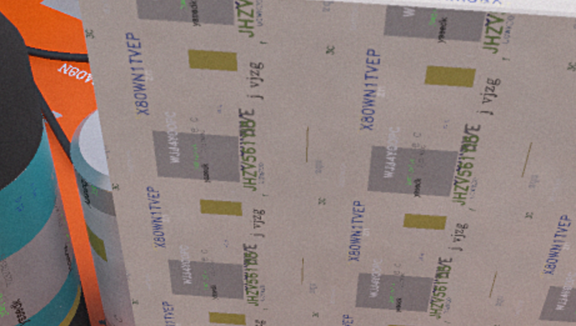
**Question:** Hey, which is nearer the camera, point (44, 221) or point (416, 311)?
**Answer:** It's point (416, 311).

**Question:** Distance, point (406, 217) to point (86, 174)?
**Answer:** roughly 15.5 cm

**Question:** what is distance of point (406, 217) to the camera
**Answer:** Looks like 32.4 cm.

